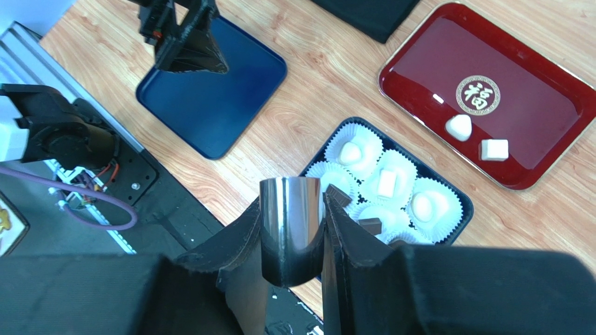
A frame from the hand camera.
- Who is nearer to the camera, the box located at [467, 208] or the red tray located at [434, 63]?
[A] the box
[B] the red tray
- [A]
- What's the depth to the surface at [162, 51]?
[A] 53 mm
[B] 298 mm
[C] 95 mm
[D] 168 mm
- [B]
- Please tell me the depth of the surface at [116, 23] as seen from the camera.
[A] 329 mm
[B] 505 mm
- [B]
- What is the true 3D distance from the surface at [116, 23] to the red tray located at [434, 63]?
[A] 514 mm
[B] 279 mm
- [A]
